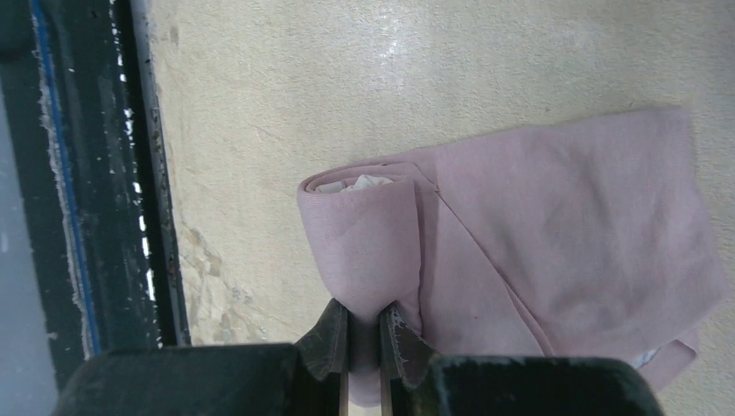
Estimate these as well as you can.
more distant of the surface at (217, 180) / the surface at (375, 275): The surface at (217, 180)
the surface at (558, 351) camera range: 13.2cm
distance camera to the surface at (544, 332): 13.3cm
